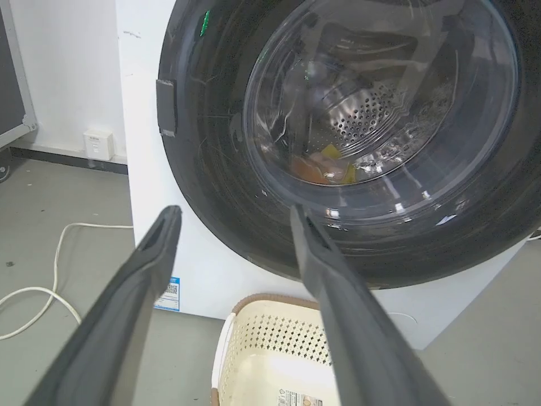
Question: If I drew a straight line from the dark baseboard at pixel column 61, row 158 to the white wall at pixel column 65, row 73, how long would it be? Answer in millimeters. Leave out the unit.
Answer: 343

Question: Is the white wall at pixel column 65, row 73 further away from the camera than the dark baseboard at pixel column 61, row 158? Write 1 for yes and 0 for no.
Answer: 0

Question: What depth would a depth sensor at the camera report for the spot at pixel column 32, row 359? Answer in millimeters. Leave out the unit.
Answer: 465

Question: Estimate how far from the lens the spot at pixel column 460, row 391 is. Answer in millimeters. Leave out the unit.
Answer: 605

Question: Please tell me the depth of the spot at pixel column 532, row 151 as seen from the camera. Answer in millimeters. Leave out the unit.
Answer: 331

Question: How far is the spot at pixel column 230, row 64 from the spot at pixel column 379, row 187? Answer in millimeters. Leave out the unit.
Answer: 274

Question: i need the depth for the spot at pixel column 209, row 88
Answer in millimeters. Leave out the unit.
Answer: 306

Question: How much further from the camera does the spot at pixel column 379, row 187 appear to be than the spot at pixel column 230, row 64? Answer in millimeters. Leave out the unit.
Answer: 126

